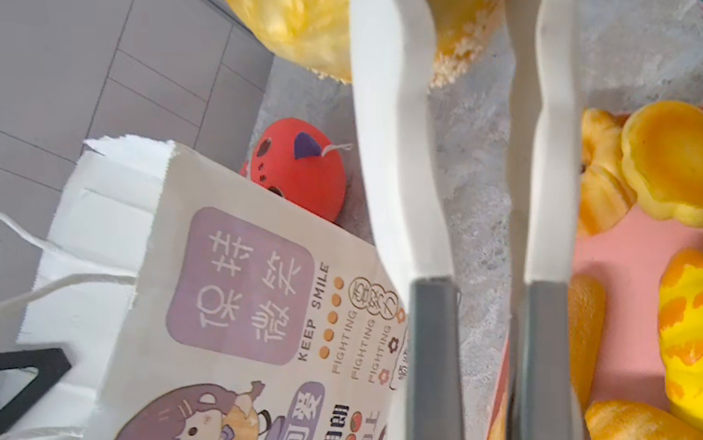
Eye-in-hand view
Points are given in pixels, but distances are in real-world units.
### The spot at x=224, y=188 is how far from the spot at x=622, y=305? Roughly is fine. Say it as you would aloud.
twenty-eight centimetres

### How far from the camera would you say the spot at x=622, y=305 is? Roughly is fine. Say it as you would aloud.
thirty-eight centimetres

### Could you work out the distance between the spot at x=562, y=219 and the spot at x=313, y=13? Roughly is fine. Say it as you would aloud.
eight centimetres

